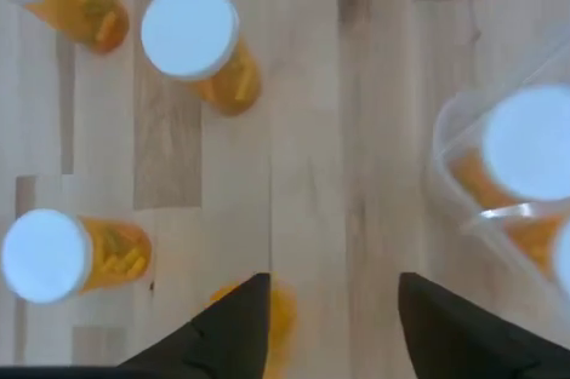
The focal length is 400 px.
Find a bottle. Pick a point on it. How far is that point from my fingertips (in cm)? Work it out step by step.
Where the fingertips would meet: pixel (337, 286), depth ≈ 10.9 cm
Bottle: pixel (195, 49), depth ≈ 17.9 cm
Ahead = object depth − fingertip depth = 17.9 − 10.9 = 7.0 cm
Right of the fingertips ≈ -5.7 cm
Down from the fingertips ≈ -9.7 cm
Straight-line distance = √(ahead² + right² + down²) = √(7.0² + (-5.7)² + (-9.7)²) = 13.3 cm
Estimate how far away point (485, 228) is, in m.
0.217
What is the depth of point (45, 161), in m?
0.264
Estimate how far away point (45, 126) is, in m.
0.265
